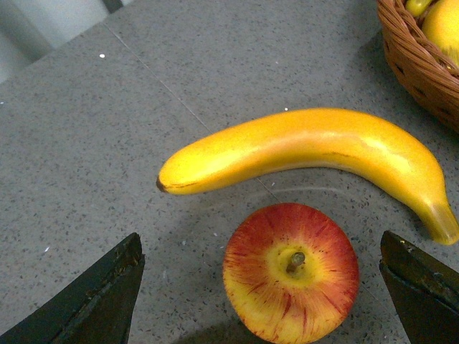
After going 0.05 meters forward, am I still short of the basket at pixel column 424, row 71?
yep

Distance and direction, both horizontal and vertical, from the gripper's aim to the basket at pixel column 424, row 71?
Adjust 0.106 meters to the right and 0.040 meters up.

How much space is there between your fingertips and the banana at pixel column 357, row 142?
I'd put it at 0.115 meters.

